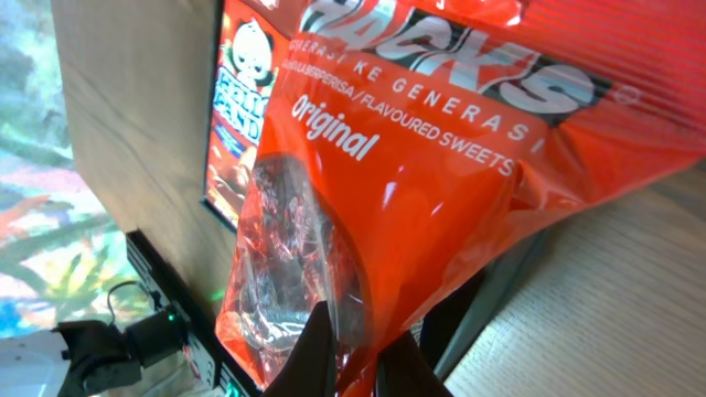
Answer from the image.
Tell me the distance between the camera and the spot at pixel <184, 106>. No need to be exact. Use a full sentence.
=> In this image, the depth of the spot at pixel <184, 106> is roughly 41 cm.
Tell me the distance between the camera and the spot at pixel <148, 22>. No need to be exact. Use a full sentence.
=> The camera is separated from the spot at pixel <148, 22> by 42 cm.
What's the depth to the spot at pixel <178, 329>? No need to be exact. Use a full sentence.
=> Looking through the camera, the spot at pixel <178, 329> is about 50 cm away.
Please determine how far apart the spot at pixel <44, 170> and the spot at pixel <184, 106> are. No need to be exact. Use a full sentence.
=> The segment joining the spot at pixel <44, 170> and the spot at pixel <184, 106> has a length of 91 cm.
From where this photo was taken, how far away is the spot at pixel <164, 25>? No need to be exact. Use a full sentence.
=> Along the camera's viewing axis, the spot at pixel <164, 25> is 40 cm out.
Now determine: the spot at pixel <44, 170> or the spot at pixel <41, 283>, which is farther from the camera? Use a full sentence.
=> In terms of distance to the camera, between the spot at pixel <44, 170> and the spot at pixel <41, 283> the larger belongs to the spot at pixel <41, 283>.
